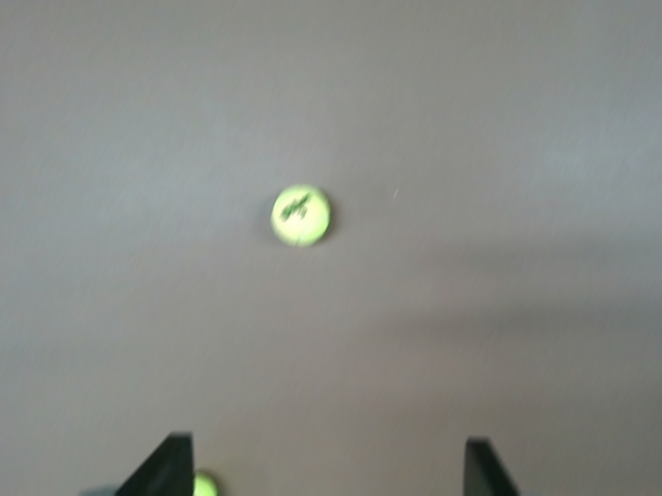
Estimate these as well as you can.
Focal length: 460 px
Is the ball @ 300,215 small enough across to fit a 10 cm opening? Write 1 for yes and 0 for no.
1

